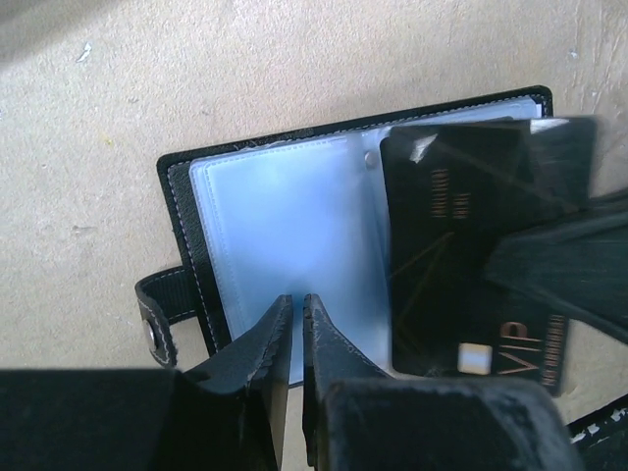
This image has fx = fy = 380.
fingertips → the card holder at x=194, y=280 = 4.0 cm
